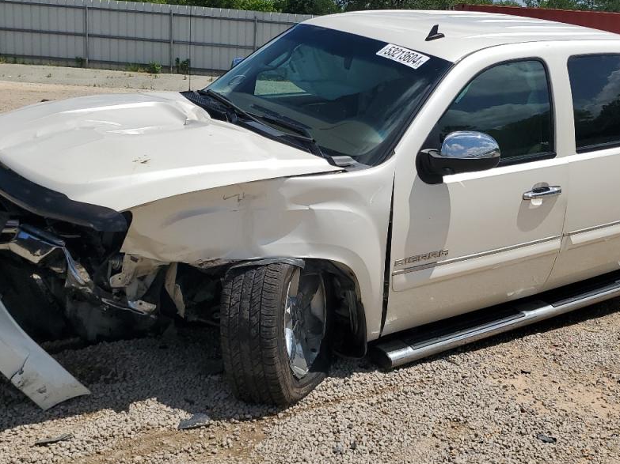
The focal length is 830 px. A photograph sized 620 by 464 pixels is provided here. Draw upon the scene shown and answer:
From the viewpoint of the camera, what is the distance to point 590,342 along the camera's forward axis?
5.25 meters

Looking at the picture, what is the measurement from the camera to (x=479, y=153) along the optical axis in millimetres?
4019

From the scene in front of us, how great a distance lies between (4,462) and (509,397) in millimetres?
2496

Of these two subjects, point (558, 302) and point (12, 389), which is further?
point (558, 302)

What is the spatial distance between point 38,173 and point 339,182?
1319 millimetres

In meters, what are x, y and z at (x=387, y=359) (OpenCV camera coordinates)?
(0.42, 0.68, 4.39)

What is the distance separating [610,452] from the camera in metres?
3.92

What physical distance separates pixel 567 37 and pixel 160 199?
2.94m

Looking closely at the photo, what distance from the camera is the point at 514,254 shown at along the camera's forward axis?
469 cm

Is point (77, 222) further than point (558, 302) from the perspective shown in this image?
No

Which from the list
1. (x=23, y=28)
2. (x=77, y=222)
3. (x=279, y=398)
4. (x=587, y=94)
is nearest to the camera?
(x=77, y=222)

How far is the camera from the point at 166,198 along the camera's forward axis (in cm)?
342

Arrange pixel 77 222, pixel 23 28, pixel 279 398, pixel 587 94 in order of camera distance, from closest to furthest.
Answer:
pixel 77 222
pixel 279 398
pixel 587 94
pixel 23 28

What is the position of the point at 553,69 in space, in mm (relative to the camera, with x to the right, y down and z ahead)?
(1436, -956, 4809)

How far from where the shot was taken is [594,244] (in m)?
5.12

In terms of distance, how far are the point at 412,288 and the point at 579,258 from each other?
4.65 feet

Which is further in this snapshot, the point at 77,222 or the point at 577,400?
the point at 577,400

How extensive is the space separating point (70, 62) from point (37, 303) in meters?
24.2

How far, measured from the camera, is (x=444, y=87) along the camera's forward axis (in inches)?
169

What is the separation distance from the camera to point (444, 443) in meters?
3.85

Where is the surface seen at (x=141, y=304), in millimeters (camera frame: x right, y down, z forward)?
(-737, 320, 3659)

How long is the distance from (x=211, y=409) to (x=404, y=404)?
3.22ft

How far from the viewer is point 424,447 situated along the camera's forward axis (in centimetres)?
382
